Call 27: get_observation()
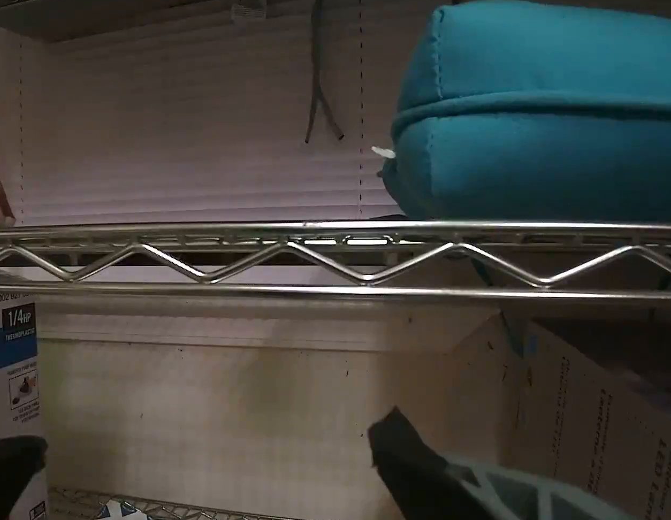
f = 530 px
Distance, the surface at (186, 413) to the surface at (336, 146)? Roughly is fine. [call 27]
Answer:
Just about 18 in.
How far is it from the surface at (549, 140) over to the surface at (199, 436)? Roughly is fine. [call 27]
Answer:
27 in
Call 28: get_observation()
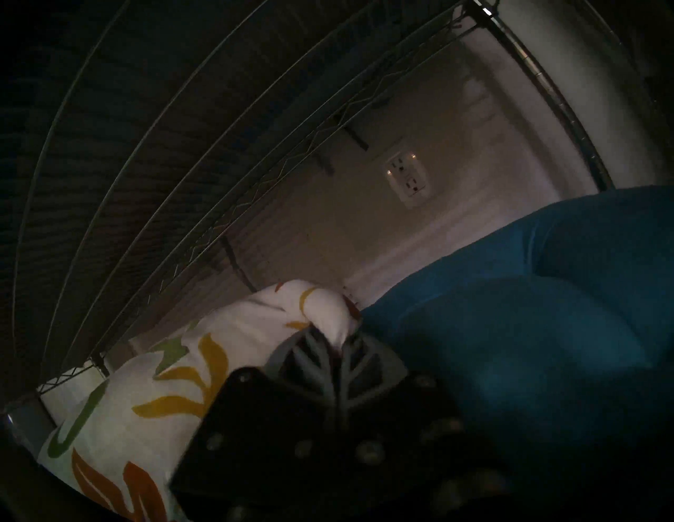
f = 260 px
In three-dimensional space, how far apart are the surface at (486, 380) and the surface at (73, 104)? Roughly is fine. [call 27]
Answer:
They're about 30 in apart.
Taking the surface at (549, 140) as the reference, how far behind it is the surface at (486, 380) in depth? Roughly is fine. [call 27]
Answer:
My estimate is 21 in.
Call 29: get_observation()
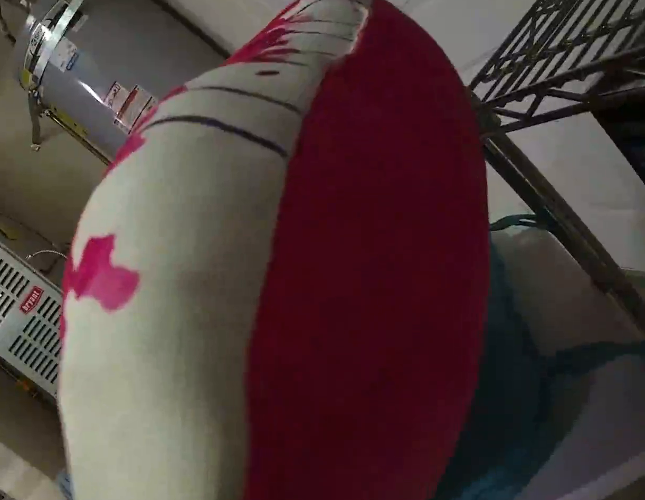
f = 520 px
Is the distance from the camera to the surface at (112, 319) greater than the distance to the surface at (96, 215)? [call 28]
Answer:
Yes
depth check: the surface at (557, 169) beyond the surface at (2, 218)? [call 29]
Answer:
No
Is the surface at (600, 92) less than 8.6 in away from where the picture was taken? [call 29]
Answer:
No
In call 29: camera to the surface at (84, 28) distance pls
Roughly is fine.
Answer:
I'd estimate 75 in.
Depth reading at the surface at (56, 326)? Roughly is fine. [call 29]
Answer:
About 69 in from the camera.
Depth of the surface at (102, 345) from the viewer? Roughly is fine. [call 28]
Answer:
Approximately 23 in.
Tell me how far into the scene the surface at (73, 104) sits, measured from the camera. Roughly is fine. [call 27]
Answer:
32 in from the camera.
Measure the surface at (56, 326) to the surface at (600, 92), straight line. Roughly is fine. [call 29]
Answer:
About 73 in apart.
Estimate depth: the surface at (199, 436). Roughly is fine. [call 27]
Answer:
Roughly 29 in from the viewpoint.
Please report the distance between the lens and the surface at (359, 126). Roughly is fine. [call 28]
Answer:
Approximately 17 in.
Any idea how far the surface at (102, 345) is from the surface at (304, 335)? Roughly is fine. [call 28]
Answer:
My estimate is 31 in.
